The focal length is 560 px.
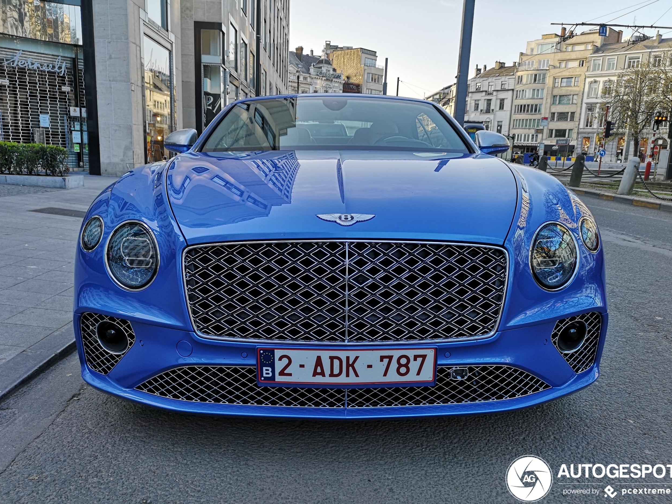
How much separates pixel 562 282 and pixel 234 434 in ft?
4.42

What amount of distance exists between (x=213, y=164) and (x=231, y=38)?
23.2 m

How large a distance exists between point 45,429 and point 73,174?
1147 cm

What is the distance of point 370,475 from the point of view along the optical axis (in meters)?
1.90

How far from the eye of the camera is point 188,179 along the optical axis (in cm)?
237

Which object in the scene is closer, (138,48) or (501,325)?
(501,325)

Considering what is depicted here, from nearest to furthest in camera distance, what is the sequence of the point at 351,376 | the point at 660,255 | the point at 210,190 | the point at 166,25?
the point at 351,376
the point at 210,190
the point at 660,255
the point at 166,25

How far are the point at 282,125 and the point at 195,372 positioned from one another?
1.88 m

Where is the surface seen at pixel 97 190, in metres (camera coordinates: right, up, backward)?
(-4.69, 1.21, -11.02)

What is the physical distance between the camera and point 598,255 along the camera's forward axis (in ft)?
7.07

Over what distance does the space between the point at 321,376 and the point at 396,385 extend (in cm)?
26

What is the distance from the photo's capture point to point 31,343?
9.80 feet

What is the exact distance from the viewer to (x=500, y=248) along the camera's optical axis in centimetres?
192

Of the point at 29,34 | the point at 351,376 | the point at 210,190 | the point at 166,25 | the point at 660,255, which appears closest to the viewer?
the point at 351,376

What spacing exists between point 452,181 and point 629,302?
8.70 ft

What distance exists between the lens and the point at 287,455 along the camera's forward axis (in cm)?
201

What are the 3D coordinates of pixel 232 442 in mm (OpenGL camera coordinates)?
(-388, -713, -2094)

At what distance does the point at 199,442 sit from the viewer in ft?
6.86

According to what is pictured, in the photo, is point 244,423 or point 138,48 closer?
point 244,423

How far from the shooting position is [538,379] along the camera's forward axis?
2004mm

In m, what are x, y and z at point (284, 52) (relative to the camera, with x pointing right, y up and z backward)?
(-5.65, 22.05, -61.81)

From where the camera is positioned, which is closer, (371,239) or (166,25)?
(371,239)

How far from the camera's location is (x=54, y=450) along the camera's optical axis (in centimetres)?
204
